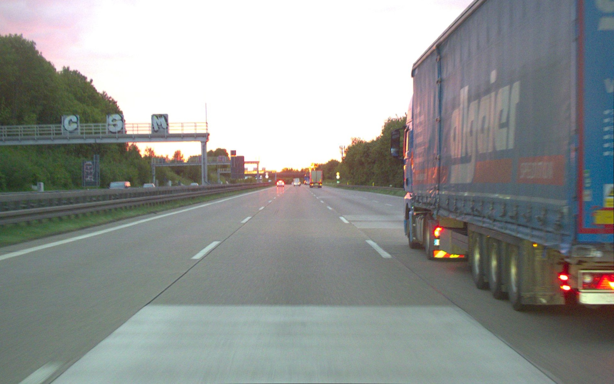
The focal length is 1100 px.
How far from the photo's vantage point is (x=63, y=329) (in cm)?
1084

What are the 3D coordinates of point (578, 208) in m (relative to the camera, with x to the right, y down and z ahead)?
(2.45, 0.19, 9.82)

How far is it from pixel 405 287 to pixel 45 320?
5637 mm

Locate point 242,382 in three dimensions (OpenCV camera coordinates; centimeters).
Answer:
(-46, 141, 800)

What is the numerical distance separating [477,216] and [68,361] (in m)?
8.34

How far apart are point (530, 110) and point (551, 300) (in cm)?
221

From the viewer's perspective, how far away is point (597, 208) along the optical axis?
367 inches

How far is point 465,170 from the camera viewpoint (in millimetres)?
17089

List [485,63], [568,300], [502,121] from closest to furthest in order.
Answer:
[568,300]
[502,121]
[485,63]

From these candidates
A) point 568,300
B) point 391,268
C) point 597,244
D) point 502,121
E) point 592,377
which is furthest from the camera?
point 391,268

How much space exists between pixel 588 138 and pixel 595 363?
6.41 ft

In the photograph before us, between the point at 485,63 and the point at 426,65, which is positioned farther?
the point at 426,65

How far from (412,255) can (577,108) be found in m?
11.5

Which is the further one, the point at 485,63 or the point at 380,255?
the point at 380,255

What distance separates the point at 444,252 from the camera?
20102 millimetres

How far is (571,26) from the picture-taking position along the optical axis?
1031cm

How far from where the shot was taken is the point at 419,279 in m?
16.5

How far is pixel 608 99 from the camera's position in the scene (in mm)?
8857

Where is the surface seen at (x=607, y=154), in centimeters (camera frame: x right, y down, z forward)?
(246, -28, 889)

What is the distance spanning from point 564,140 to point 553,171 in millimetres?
464

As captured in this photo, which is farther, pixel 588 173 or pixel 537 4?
pixel 537 4

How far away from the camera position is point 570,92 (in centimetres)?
1041

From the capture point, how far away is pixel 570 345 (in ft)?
32.8
